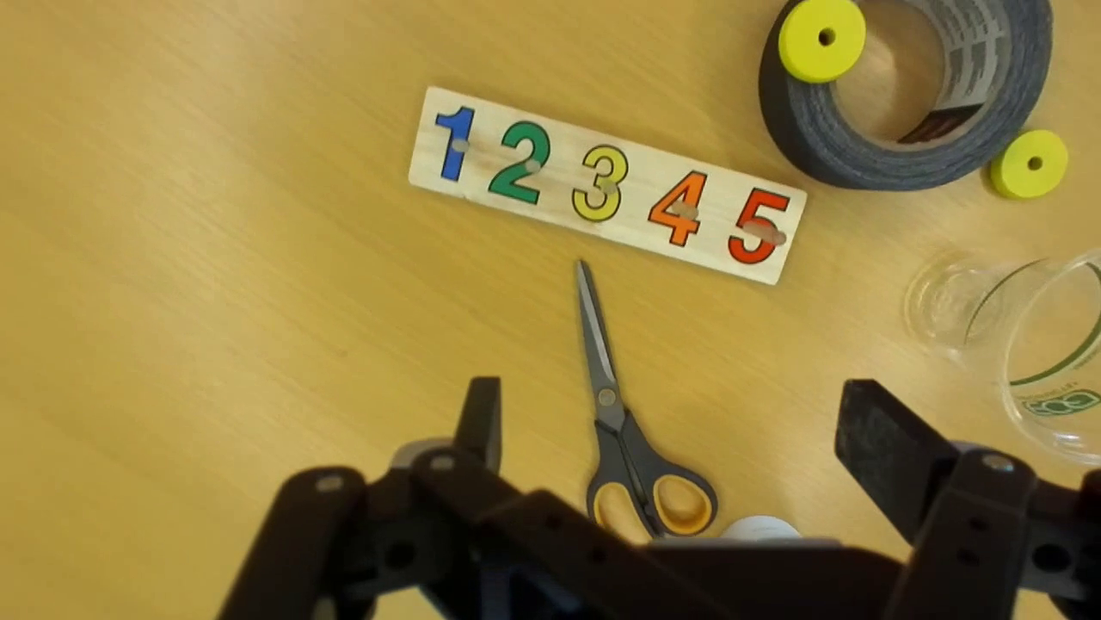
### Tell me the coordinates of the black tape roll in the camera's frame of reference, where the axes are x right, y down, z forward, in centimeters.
(19.4, -8.6, 29.7)

